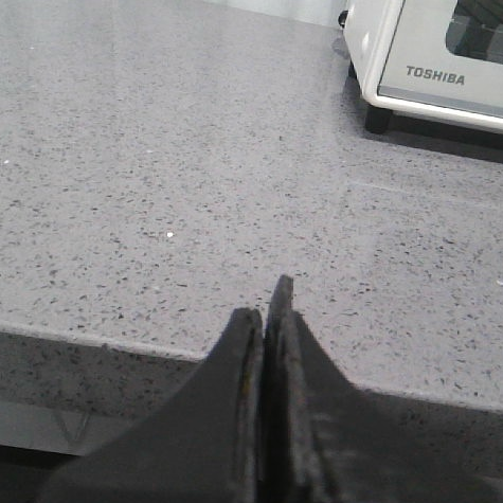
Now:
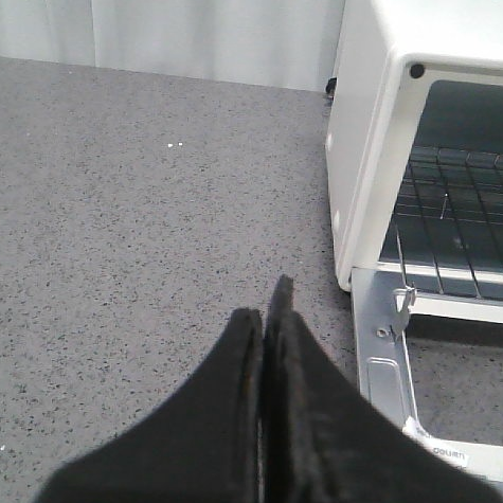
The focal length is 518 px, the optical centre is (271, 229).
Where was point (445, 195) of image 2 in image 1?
hidden
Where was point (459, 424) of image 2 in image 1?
[489, 212]
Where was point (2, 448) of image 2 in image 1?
[6, 162]
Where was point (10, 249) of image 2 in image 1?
[20, 57]
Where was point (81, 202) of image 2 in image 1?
[94, 45]
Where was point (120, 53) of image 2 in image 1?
out of view
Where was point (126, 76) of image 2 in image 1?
out of view
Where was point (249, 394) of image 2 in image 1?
on the gripper
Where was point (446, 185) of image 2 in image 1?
hidden
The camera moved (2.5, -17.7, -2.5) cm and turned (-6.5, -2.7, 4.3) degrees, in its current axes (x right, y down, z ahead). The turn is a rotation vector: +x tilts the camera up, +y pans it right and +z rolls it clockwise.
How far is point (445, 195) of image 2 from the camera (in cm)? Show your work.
In image 1: hidden, so can't triangulate
Depth by eye ≈ 47.2 cm
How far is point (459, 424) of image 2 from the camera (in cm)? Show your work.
In image 1: (489, 212)
Lens distortion: small
With the camera's turn undone = (489, 212) rotated by (6.5, 2.7, -4.3) degrees = (517, 134)
Parallax in y = 134 - 424 = -290 px
Pixels from centre = 134 - 229 = -95 px
Depth = (focal length × move down - pixels from centre × move ahead) / parallax = (518 × (-17.7) - (-95) × (-2.5)) / (-290) = (-9168.6 - 237.5) / (-290) = -9406.1 / (-290) = 32.4 cm
